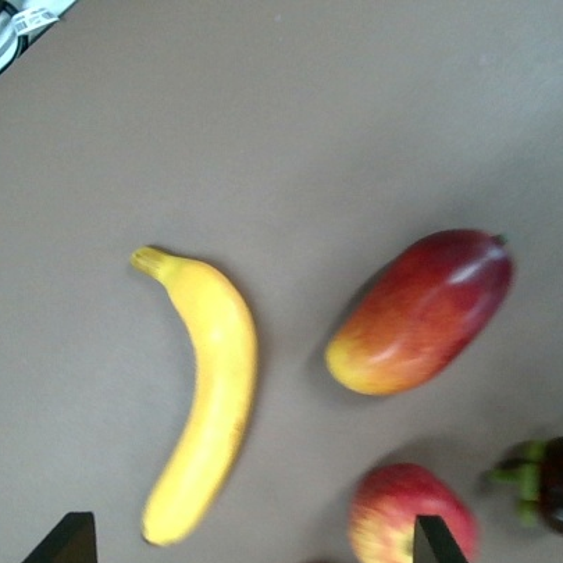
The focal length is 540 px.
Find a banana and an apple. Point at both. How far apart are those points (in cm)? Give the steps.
Banana: at (211, 309), depth: about 32.4 cm
Apple: at (398, 492), depth: about 30.8 cm
Offset across the image: about 15.2 cm
Depth offset = 32.4 - 30.8 = 1.6 cm
Total distance = sqrt(offset across the image^2 + depth offset^2) = sqrt(15.2^2 + 1.6^2) = 15.3 cm
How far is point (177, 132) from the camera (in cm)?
34.2
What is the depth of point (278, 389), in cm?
35.9
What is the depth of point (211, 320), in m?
0.324
